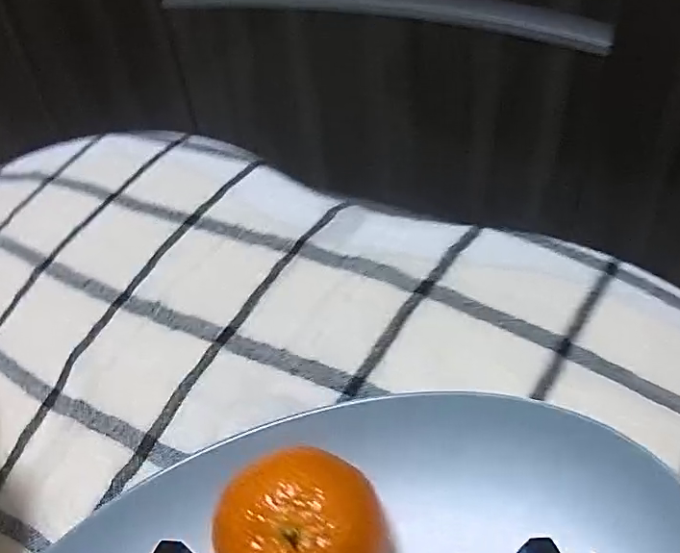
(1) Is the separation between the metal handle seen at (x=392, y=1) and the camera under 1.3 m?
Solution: yes
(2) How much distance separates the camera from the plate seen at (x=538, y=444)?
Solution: 0.166 m
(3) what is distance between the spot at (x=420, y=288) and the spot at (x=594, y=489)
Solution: 0.111 m
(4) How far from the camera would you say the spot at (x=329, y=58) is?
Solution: 0.732 m
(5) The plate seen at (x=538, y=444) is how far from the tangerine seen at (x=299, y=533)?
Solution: 0.078 m
